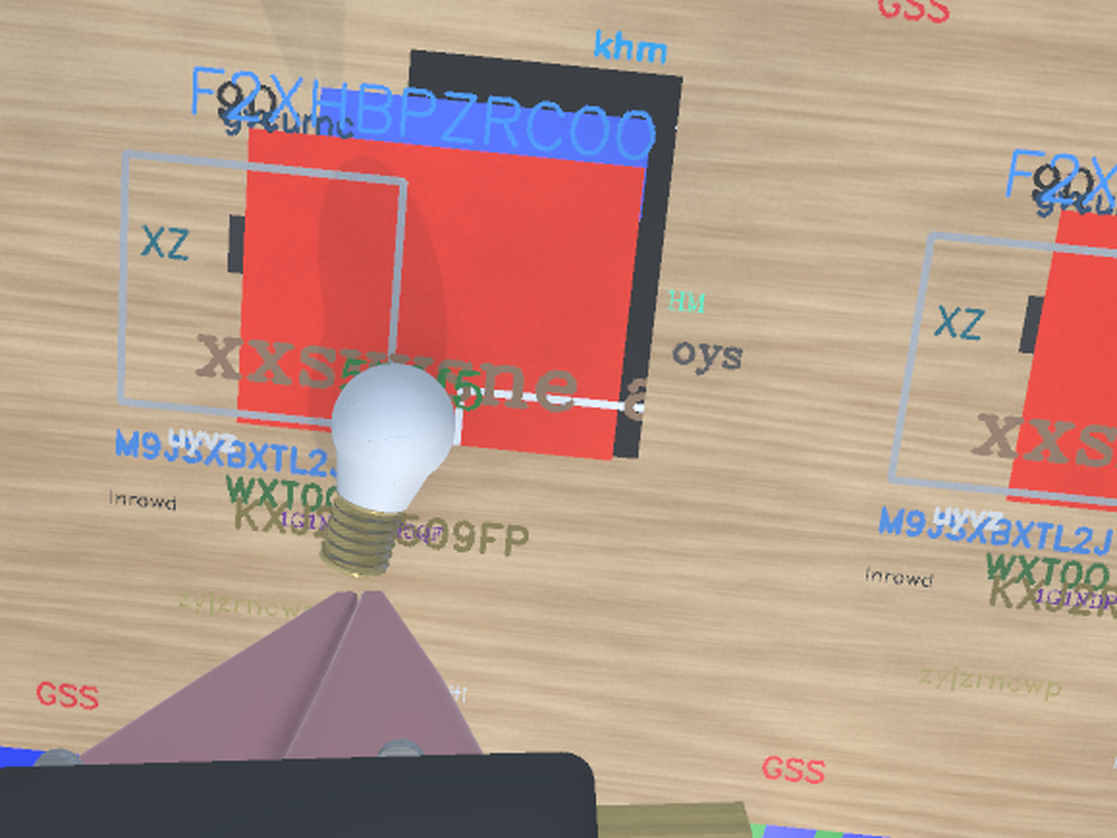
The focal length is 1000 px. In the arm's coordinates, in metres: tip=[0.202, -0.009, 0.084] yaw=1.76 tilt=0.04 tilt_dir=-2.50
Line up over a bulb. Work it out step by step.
Bulb: pixel (382, 460)
Going straight down, the gripper lands at: (404, 522)
Error right in the picture: about 0.001 m
Error up in the picture: about 0.019 m
Picture right, in the arm's axes = (cos(yaw), sin(yaw)) = (cos(1.76), sin(1.76)) = (-0.188, 0.982)
Picture up, in the arm's axes = (-sin(yaw), cos(yaw)) = (-0.982, -0.188)
Move = error right * picture right + error up * picture up = 0.001 * (-0.188, 0.982) + 0.019 * (-0.982, -0.188) = (-0.019, -0.003) m
Goal = tip + move = (0.202, -0.009) + (-0.019, -0.003) = (0.183, -0.012) m
Distance to move = sqrt((-0.019)^2 + (-0.003)^2) = 0.019 m
Already lined up (within 0.02 m)? 0.019 < 0.02, so yes
